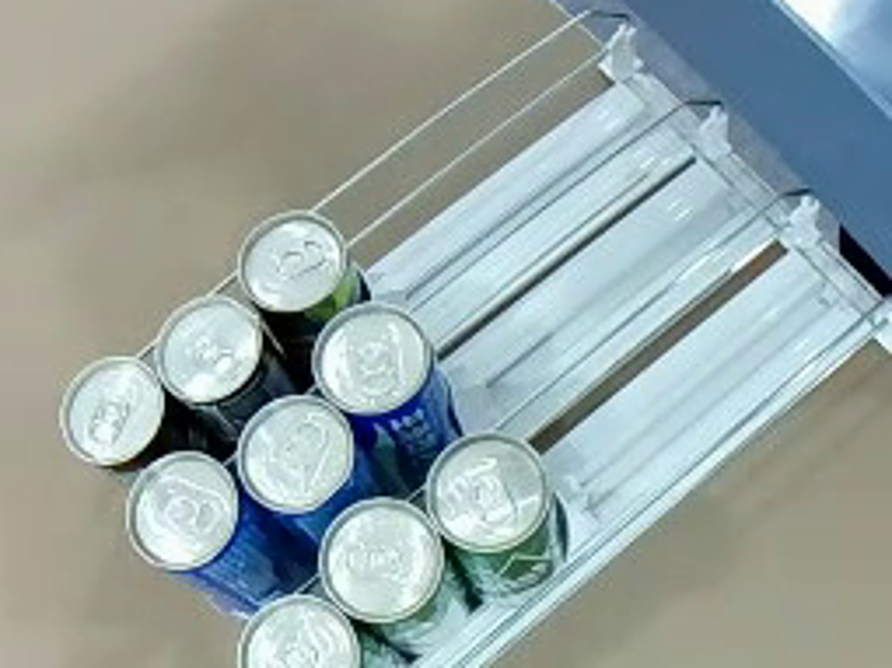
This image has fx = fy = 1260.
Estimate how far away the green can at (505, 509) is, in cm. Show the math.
Physical size: about 4.9 cm
Edge pixels: (444, 540), (550, 487)
Size in the image = sqrt((550 - 444)^2 + (540 - 487)^2) = 119 px
Depth = focal length * physical size / size in the image = 1260 * 4.9 / 119 = 51.9 cm
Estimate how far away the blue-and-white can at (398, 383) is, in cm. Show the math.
Physical size: about 4.5 cm
Edge pixels: (352, 423), (432, 355)
Size in the image = sqrt((432 - 352)^2 + (423 - 355)^2) = 105 px
Depth = focal length * physical size / size in the image = 1260 * 4.5 / 105 = 54.0 cm
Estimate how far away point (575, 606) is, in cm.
64.9
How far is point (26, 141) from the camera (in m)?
0.720
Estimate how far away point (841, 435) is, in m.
0.669
